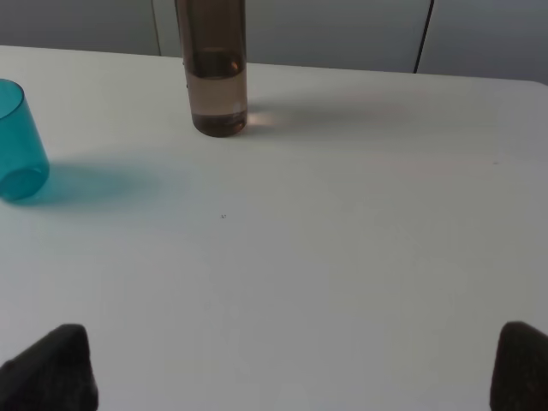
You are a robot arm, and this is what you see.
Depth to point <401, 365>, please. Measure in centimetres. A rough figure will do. About 39 cm.
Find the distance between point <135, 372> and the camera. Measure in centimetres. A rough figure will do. Estimated at 38 cm.
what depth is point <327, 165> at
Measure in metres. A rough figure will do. That's 0.54 m.
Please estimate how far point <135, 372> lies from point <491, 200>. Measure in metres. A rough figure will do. Roughly 0.37 m in a straight line.
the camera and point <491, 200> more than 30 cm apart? yes
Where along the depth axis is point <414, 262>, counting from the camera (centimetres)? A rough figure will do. The depth is 46 cm.
